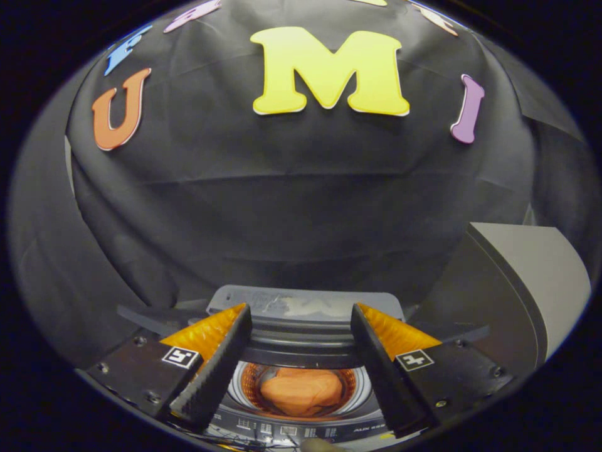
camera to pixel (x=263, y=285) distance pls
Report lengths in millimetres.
725mm
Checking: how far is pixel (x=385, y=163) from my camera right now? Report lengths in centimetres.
45.6cm
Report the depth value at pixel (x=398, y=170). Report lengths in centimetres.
46.7cm
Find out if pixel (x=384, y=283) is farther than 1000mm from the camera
No
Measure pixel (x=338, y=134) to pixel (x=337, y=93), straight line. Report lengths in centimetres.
11.6cm
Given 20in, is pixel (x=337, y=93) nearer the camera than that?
Yes
